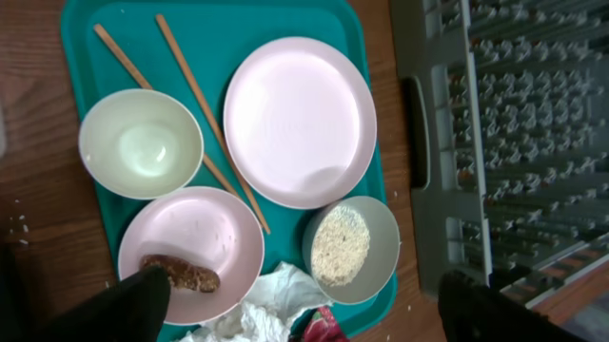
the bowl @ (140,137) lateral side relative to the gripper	left
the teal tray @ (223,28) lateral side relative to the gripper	left
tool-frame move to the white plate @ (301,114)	5 mm left / 24 mm down / 275 mm forward
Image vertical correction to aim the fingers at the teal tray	up
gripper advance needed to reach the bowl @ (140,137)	182 mm
